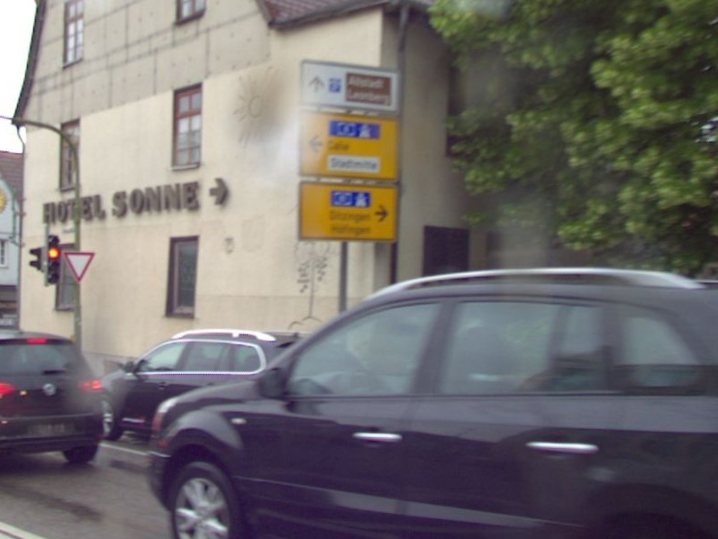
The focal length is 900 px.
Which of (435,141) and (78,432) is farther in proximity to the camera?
(435,141)

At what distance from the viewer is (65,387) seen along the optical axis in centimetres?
865

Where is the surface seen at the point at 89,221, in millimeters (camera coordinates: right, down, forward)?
(-6516, -1161, 21110)

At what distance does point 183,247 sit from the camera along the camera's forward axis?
737 inches

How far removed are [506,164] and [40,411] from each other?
28.3 ft

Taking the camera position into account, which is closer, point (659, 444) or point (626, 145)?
point (659, 444)

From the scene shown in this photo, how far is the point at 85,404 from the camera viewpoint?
28.5 ft

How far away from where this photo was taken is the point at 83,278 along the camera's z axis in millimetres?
20259

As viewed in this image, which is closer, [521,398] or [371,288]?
[521,398]

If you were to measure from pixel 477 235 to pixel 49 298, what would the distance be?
11566mm

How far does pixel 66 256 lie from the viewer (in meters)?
20.0

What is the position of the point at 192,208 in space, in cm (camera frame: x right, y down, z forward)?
(-343, -123, 1827)

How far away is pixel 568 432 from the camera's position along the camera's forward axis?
3.74 meters

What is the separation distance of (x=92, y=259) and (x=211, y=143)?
471 cm

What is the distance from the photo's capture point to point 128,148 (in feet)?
65.6

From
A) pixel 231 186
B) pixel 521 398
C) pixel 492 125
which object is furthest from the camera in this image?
pixel 231 186

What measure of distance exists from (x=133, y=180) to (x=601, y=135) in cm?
1099

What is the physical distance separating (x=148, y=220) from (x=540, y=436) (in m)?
16.5

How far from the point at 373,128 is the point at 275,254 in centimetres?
326

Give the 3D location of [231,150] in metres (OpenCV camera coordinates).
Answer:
(-2.50, -2.25, 17.47)

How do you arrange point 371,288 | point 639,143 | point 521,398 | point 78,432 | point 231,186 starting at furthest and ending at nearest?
point 231,186 > point 639,143 > point 78,432 > point 371,288 > point 521,398

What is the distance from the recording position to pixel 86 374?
8795mm

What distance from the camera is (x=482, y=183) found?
1679cm
